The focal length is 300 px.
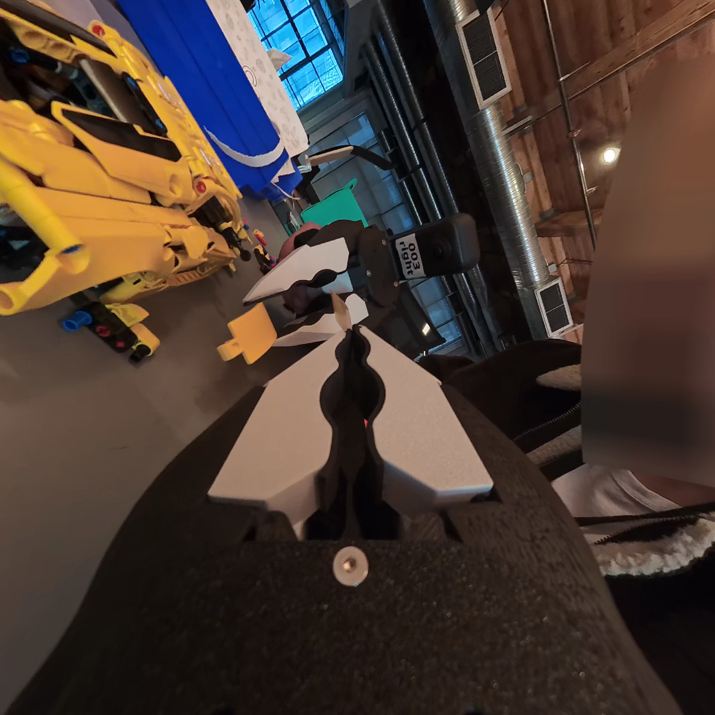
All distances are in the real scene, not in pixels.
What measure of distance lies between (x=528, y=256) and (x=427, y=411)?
4208mm

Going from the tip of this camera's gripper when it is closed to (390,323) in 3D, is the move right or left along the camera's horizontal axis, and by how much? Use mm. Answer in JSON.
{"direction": "right", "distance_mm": 167}

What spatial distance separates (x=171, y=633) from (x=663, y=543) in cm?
31.1

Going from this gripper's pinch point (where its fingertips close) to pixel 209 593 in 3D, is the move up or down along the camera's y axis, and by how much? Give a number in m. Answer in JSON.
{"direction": "down", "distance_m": 0.051}

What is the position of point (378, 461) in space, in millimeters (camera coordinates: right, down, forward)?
(5, 25, 72)

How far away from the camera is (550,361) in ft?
1.333

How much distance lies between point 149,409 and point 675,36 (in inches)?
143.69

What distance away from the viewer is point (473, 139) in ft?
10.787

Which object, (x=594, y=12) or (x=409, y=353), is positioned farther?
(x=594, y=12)

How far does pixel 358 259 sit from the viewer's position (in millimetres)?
261

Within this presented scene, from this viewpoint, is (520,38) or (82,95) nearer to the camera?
(82,95)

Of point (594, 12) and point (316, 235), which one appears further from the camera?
point (594, 12)

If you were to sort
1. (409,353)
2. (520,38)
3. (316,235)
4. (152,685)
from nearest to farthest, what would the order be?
1. (152,685)
2. (316,235)
3. (409,353)
4. (520,38)

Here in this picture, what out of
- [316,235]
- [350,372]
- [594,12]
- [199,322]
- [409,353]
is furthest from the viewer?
[594,12]

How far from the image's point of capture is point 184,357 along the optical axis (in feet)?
0.570

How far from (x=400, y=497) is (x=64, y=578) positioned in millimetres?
97

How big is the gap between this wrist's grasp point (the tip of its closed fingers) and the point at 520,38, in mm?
4754

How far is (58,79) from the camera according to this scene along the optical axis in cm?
12.1

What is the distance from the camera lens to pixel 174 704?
0.121 feet

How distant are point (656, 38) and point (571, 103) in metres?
1.277

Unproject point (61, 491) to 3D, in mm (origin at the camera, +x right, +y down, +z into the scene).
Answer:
(-91, 41, 92)

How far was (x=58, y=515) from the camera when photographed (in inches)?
3.49

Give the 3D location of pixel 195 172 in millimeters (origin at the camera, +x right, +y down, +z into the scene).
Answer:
(-78, -89, 144)

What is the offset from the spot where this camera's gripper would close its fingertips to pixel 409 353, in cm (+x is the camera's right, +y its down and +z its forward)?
(23.9, -0.2, 123.7)

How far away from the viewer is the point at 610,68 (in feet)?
7.078

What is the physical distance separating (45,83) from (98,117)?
0.044 m

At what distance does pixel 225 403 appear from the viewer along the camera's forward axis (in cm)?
18.8
